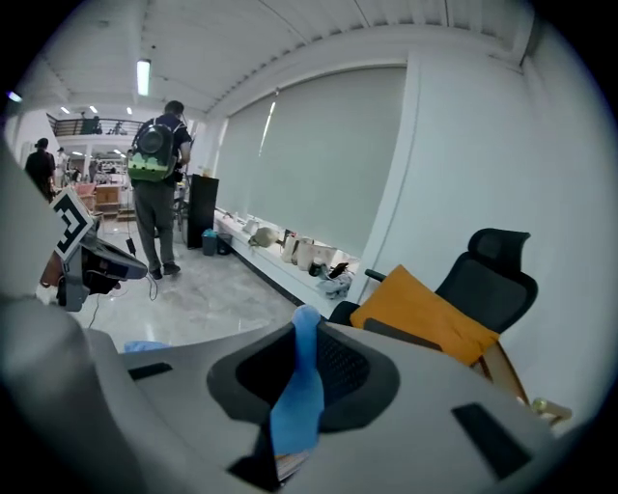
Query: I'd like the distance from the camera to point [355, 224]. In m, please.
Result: 1.18 metres
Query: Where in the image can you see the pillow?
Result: [422, 314]
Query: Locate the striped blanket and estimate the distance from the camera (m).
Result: I don't see a striped blanket.
